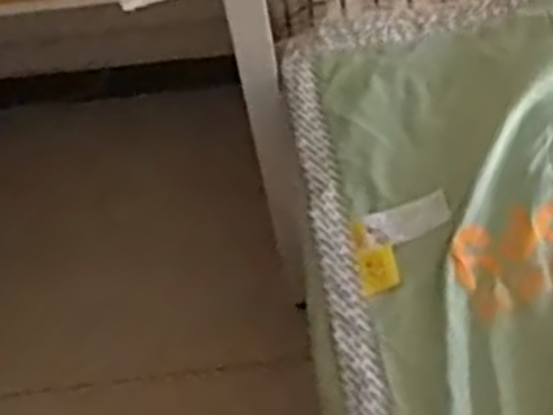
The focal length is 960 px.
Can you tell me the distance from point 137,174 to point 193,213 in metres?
0.123

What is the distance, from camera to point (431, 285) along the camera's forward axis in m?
0.864

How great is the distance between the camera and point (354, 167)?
3.127 ft

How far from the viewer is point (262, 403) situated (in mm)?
1383

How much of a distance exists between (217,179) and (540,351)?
1.051 meters

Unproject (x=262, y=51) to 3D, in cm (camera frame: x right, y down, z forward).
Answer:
(-1.4, -16.7, 102.5)

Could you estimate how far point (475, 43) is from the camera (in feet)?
3.168

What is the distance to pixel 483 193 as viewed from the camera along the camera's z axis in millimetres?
870

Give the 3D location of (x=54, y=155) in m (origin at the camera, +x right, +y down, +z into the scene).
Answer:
(-0.382, -0.092, 1.721)

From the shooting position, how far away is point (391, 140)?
3.115 ft

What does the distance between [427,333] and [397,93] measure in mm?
258

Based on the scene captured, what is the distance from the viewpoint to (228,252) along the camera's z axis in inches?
70.04

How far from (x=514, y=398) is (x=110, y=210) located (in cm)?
109.5

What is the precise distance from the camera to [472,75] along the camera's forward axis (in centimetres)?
94.4

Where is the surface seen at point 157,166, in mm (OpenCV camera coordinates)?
(-212, -76, 1770)

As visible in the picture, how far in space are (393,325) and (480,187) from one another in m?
0.149

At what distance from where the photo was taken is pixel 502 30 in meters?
0.960

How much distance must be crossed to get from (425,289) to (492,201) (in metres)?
0.100
